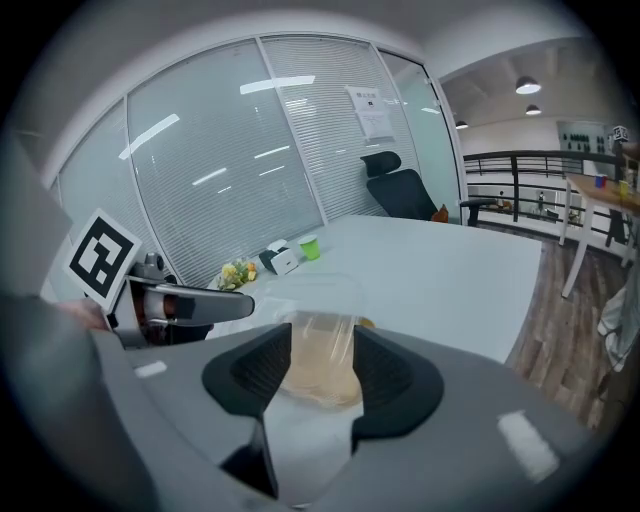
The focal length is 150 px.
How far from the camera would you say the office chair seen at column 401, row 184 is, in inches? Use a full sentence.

Relative to the camera, the office chair seen at column 401, row 184 sits at a depth of 35.9 in.

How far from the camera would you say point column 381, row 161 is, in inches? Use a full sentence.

Relative to the camera, point column 381, row 161 sits at a depth of 36.1 in.

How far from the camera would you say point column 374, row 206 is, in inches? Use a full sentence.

Relative to the camera, point column 374, row 206 sits at a depth of 44.5 in.

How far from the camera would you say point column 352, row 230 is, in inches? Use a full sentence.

Relative to the camera, point column 352, row 230 sits at a depth of 27.8 in.

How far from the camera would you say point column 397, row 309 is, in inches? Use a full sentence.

Relative to the camera, point column 397, row 309 sits at a depth of 9.1 in.

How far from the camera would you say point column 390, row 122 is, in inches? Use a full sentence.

Relative to the camera, point column 390, row 122 sits at a depth of 38.6 in.

